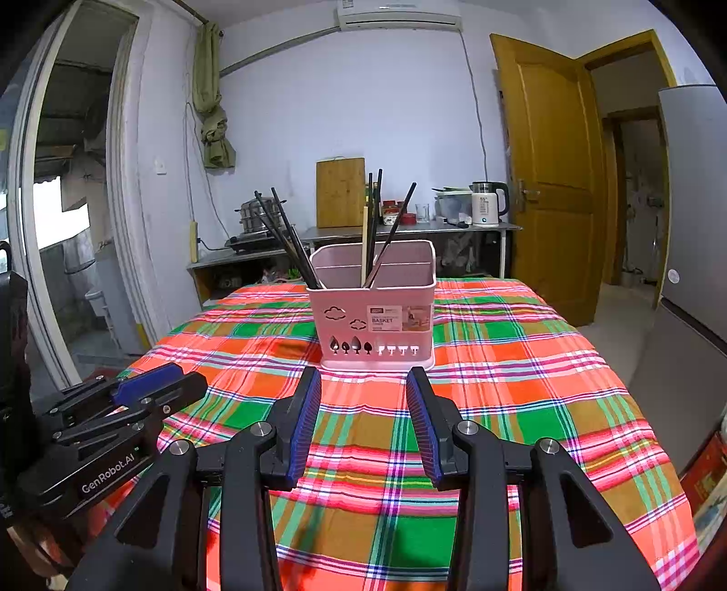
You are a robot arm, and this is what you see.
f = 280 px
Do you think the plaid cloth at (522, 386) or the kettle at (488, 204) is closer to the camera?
The plaid cloth
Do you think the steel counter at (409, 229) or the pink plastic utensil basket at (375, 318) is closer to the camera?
The pink plastic utensil basket
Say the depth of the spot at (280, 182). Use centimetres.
168.2cm
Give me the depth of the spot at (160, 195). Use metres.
1.100m
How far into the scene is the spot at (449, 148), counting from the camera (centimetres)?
154.9cm
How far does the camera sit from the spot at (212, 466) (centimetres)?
6.4cm
